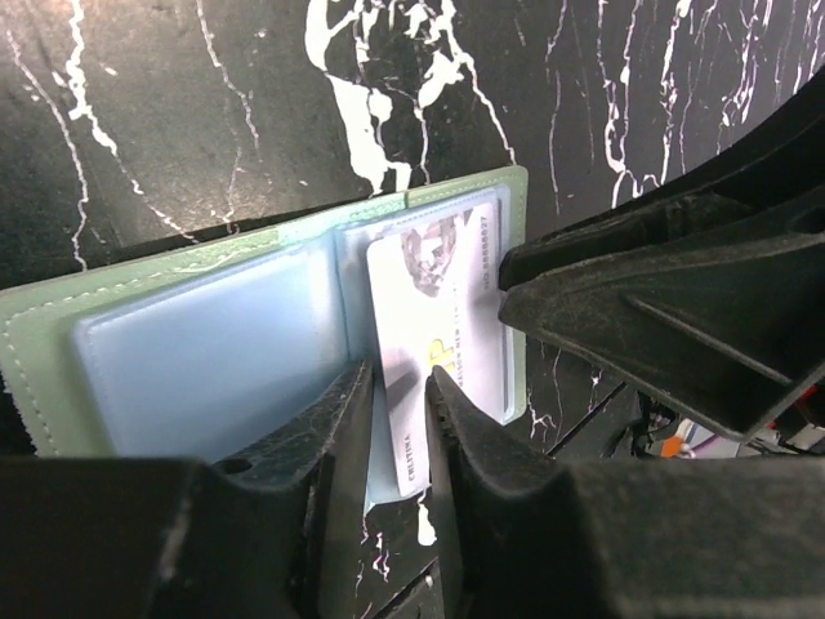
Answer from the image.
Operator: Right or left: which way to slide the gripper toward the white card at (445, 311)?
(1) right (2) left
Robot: 1
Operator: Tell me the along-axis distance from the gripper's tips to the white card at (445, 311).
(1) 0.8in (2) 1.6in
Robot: 1
